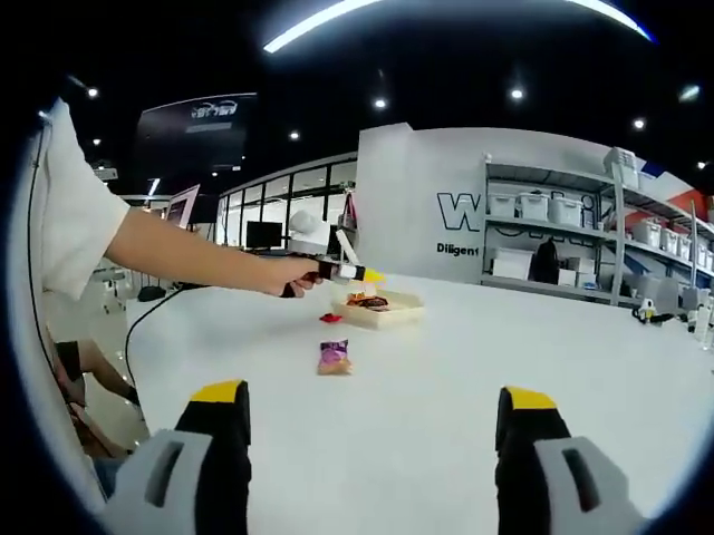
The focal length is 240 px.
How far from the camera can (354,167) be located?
3557 millimetres

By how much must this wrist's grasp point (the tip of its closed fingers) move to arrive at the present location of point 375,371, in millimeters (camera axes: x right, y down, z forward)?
(-4, 56, 147)

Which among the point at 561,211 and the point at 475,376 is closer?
the point at 475,376

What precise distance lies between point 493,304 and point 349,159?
3.715 meters

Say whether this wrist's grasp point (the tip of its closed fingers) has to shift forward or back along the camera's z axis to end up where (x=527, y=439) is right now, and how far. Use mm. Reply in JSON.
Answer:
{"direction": "back", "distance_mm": 75}

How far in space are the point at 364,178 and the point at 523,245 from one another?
2.100 m

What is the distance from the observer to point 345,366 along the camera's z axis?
10.30 inches

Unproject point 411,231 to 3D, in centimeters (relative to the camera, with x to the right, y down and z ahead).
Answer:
(49.6, -60.0, 274.6)

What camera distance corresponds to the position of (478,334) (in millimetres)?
405

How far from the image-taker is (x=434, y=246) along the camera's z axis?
8.828ft

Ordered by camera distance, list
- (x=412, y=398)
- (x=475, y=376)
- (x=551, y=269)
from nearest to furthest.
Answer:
(x=412, y=398), (x=475, y=376), (x=551, y=269)

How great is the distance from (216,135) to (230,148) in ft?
0.300

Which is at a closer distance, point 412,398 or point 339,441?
point 339,441

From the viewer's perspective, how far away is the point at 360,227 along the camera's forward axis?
2929mm

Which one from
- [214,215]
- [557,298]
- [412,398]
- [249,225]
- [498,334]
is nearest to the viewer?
[412,398]

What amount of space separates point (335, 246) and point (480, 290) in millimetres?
2264

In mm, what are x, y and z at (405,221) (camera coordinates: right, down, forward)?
(428, -718, 2724)

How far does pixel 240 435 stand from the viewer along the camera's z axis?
67 mm

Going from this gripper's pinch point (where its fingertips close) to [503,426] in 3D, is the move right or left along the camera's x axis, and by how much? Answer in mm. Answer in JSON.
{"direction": "right", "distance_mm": 44}

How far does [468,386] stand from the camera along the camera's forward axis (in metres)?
0.238

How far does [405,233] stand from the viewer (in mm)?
2744

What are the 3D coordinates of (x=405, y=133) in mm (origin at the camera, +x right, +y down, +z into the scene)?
(450, -1867, 2511)

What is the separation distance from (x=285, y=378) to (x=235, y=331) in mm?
175

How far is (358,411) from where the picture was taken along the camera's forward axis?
0.197 meters

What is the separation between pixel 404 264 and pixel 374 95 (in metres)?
2.207

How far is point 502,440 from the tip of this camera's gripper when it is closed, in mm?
75

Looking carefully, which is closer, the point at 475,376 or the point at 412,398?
the point at 412,398
